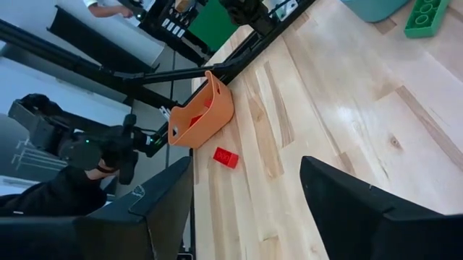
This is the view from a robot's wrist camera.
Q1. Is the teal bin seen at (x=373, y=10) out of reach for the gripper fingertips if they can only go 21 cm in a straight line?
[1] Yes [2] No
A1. 1

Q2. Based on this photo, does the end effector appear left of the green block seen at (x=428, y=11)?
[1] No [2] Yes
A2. 2

